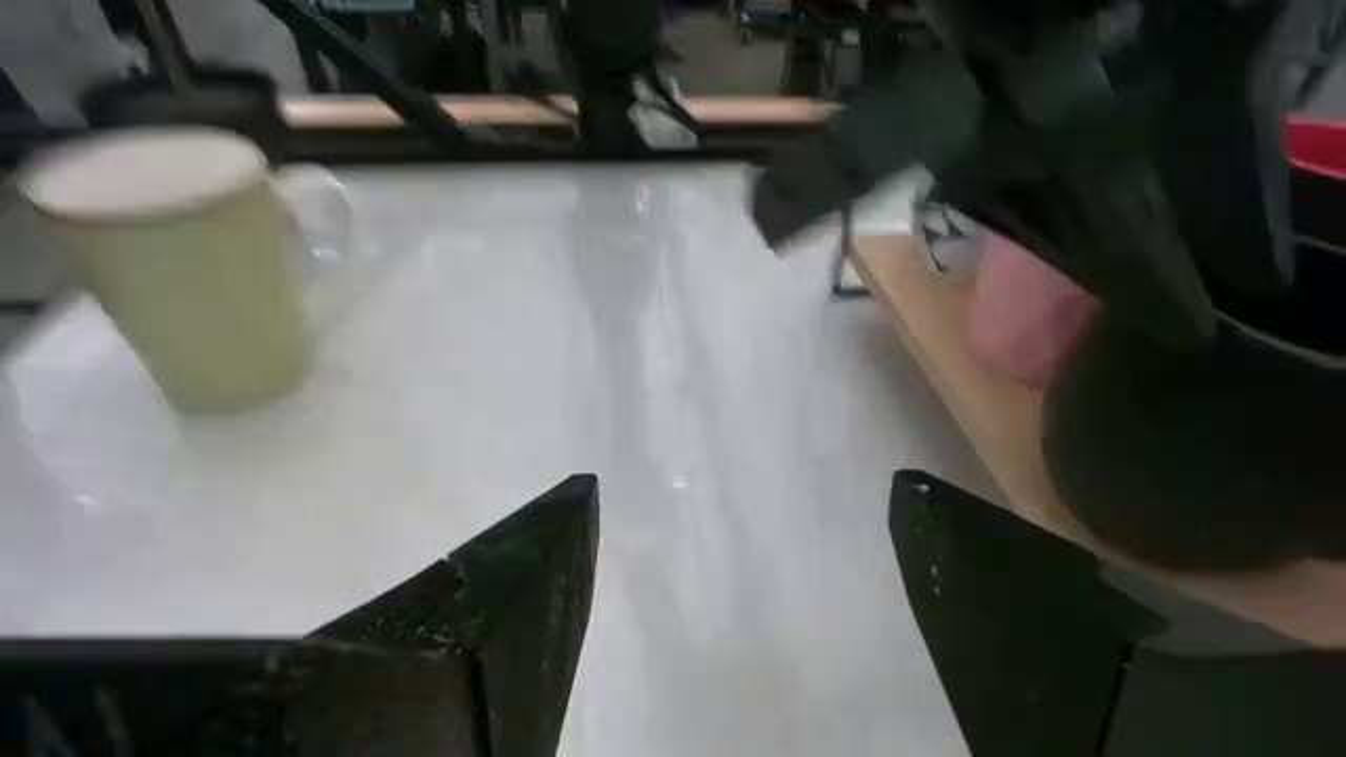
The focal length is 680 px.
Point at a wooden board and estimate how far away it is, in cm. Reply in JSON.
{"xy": [1292, 598], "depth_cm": 24.8}
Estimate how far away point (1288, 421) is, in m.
0.189
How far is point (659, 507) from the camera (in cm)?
32.8
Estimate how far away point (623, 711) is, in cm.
25.4
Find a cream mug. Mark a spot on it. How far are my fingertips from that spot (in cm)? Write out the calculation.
Where the fingertips would meet: pixel (743, 498), depth ≈ 10.9 cm
Cream mug: pixel (165, 213), depth ≈ 28.8 cm
Ahead = object depth − fingertip depth = 28.8 − 10.9 = 17.9 cm
Right of the fingertips ≈ -23.1 cm
Down from the fingertips ≈ -9.1 cm
Distance = √(ahead² + right² + down²) = √(17.9² + (-23.1)² + (-9.1)²) = 30.6 cm
